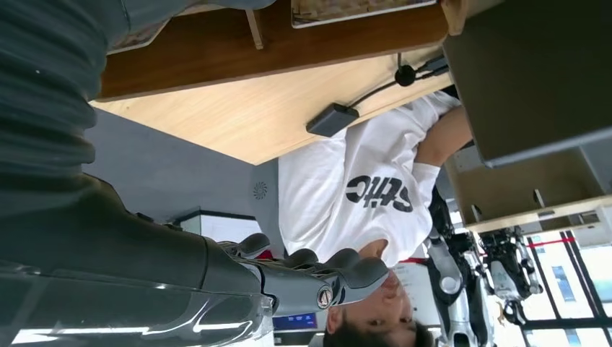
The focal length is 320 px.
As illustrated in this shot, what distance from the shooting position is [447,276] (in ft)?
4.392

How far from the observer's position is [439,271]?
137.0cm

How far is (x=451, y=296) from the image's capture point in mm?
1330

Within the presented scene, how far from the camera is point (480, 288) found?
4.634ft

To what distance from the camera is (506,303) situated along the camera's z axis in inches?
94.71

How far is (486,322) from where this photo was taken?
1.340m
